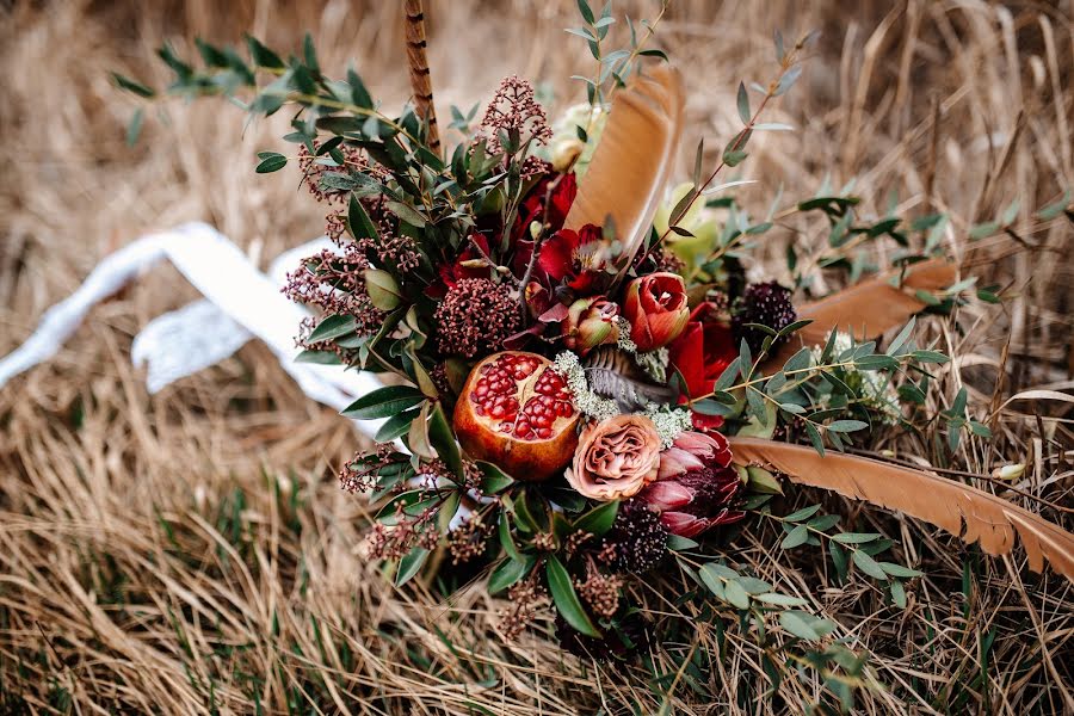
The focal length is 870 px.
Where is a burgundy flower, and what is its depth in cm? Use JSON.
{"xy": [696, 485], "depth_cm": 55.0}
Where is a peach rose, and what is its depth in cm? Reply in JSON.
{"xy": [616, 458], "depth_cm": 53.3}
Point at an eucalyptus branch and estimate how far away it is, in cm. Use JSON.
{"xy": [738, 141], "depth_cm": 54.2}
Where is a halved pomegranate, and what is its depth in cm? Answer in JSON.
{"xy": [518, 415], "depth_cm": 53.0}
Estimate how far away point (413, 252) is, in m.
0.559
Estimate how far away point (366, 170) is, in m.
0.543
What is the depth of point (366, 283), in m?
0.541
